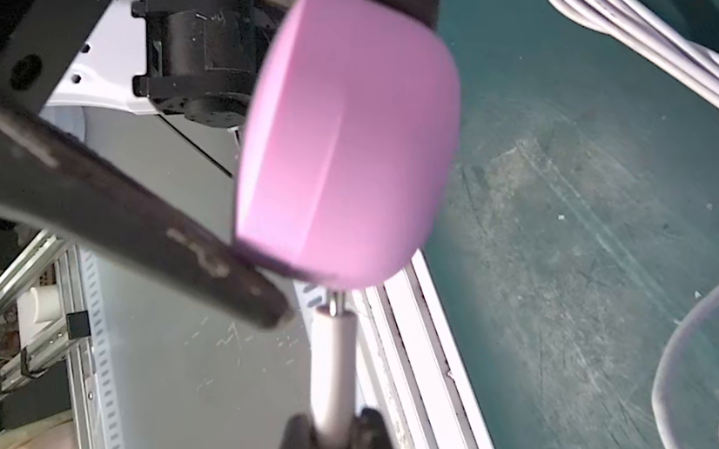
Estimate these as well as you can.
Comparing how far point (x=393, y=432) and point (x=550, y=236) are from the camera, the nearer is point (x=550, y=236).
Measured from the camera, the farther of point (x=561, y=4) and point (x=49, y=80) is point (x=561, y=4).
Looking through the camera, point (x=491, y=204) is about 38 centimeters away.
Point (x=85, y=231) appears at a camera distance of 7 centimeters.
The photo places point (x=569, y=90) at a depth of 34 centimeters.
